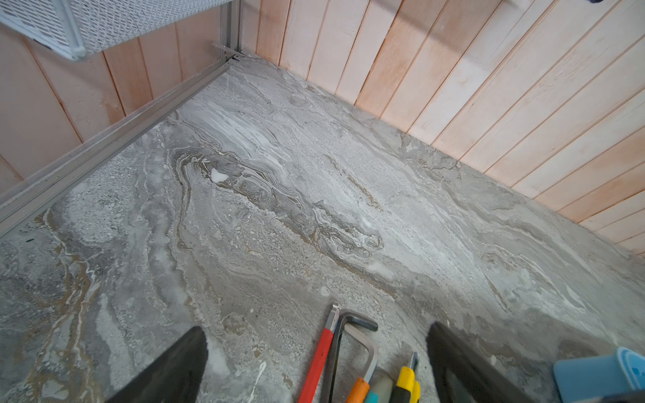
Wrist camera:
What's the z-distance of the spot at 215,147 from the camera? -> Around 305 millimeters.
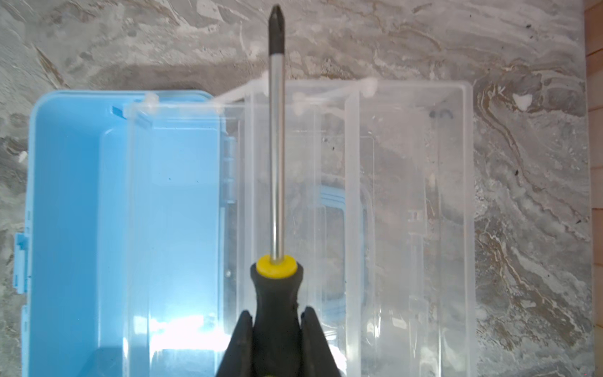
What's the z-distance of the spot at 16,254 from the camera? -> Around 186 millimeters.
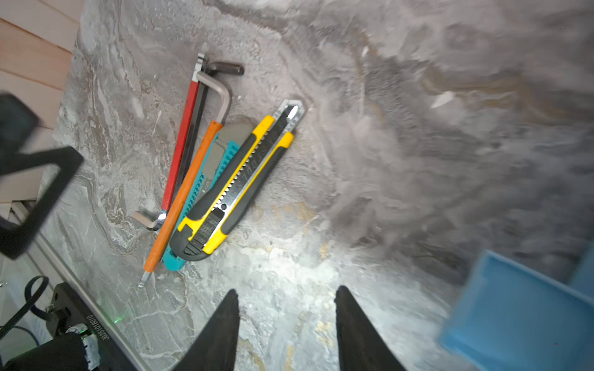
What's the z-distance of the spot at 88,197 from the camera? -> Around 289 millimeters.
